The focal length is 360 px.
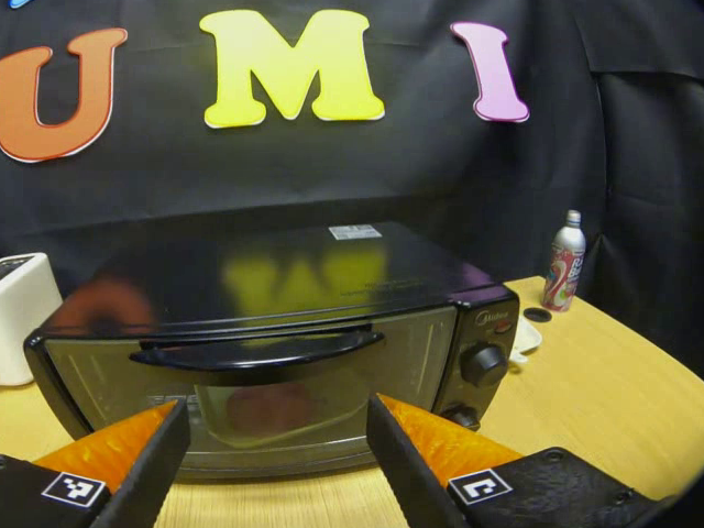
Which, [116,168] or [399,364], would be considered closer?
[399,364]

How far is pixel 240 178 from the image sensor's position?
59.3 cm

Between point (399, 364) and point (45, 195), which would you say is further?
point (45, 195)

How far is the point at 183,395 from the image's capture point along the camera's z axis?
186 millimetres

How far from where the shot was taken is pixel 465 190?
737 mm

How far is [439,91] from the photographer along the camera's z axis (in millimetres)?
657

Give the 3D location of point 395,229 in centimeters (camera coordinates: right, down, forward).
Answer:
(4.8, -4.2, 37.8)

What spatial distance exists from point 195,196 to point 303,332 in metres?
0.50

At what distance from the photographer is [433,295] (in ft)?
0.72

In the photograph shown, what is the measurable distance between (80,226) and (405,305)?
613 mm

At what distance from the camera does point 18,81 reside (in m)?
0.35

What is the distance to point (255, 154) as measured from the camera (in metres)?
0.59

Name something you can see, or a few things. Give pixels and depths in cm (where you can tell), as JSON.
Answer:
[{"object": "small black cap", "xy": [536, 316], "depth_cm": 53.8}, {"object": "black electric oven", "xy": [287, 338], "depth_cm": 18.2}, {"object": "table", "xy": [606, 404]}, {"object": "bottle", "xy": [564, 261], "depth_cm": 51.2}]

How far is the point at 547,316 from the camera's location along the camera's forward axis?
53.6 centimetres

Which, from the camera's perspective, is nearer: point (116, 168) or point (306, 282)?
point (306, 282)

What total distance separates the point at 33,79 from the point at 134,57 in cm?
22.8

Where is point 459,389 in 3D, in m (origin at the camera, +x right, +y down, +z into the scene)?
(0.083, 0.104, 0.237)

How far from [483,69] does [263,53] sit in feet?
1.64
